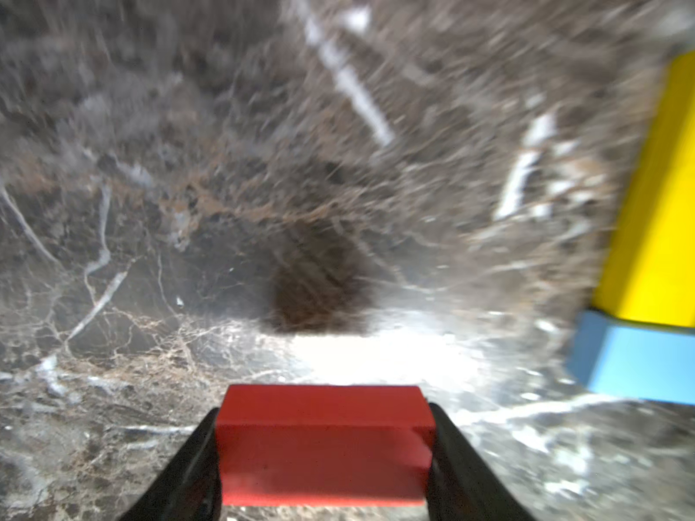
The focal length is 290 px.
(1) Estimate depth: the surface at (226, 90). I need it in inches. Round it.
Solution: It's 4in away.
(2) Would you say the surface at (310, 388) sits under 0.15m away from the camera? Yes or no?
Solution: Yes
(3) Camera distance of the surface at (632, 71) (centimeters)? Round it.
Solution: It's roughly 11cm from the lens.
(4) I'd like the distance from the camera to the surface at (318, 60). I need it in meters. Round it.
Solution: 0.10m, roughly.
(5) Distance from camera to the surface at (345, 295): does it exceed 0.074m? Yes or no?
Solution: Yes
